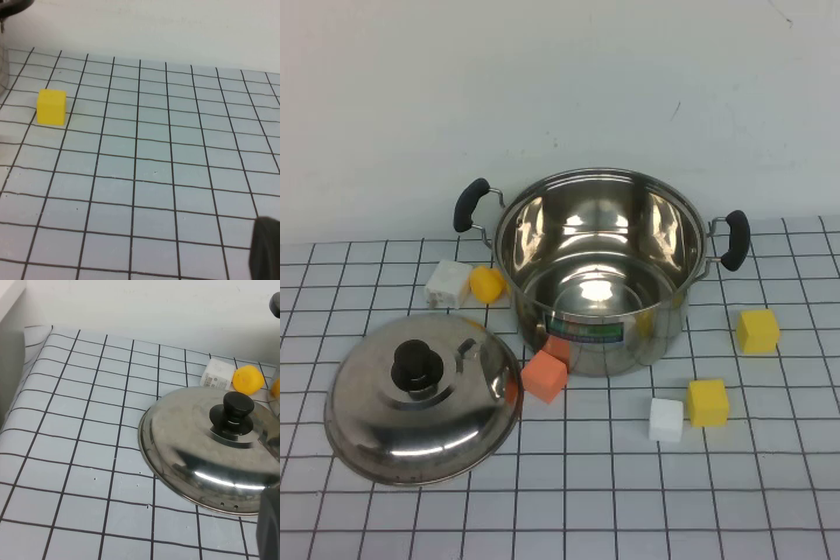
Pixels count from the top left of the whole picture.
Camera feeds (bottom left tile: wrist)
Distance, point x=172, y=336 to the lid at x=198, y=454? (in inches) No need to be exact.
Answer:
15
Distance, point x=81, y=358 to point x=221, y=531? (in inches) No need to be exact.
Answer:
15
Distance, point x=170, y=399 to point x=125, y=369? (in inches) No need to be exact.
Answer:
6
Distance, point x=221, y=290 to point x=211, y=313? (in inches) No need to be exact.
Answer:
2
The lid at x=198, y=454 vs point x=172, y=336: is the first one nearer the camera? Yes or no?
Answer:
yes
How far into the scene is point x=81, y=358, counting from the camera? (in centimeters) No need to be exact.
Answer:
62
